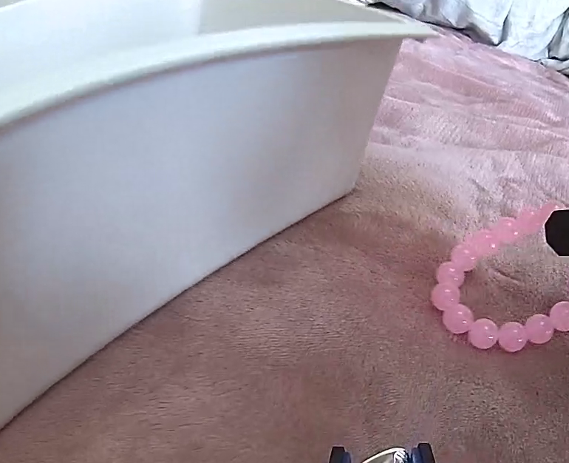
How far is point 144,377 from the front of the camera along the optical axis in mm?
139

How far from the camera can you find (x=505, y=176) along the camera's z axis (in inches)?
11.10

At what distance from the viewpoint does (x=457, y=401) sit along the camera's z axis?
0.136m

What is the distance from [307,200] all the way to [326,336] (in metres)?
0.075

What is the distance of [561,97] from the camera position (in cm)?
52.7

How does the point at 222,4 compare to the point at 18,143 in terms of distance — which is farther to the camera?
the point at 222,4

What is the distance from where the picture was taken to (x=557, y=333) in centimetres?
16.4

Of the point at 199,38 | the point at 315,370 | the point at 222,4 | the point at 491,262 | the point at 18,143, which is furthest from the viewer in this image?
the point at 222,4

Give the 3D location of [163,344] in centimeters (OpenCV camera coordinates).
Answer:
(-4.3, 3.7, 15.0)

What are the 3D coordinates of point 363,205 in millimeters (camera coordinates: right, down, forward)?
(40, -14, 233)

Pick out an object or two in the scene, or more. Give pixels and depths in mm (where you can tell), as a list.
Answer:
- bracelet [508, 333]
- bin [35, 170]: 93 mm

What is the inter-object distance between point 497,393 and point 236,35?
0.473 feet

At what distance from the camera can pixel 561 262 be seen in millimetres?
203

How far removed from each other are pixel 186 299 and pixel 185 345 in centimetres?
2.3

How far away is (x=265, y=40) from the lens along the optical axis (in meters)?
0.121

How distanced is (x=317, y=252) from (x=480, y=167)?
0.523 ft

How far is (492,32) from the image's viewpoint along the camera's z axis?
744 millimetres

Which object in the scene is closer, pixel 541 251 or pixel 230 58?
pixel 230 58
